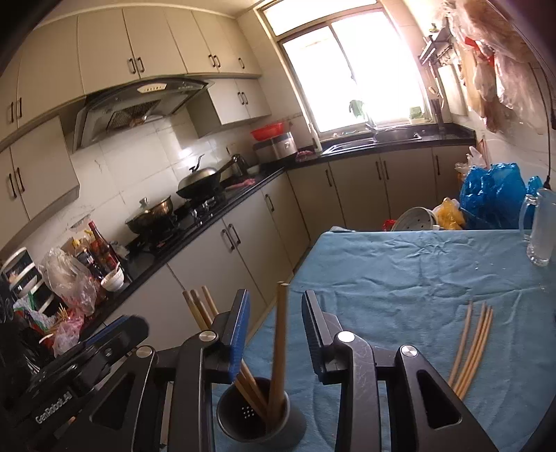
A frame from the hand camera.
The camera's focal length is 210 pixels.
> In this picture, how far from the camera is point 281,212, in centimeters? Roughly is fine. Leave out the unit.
155
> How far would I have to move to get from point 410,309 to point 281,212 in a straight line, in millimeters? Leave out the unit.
1302
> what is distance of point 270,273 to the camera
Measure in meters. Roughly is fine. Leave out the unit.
1.44
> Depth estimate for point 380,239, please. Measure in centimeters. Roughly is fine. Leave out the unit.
50
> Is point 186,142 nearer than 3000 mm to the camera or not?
Yes.
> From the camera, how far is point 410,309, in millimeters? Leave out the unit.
299
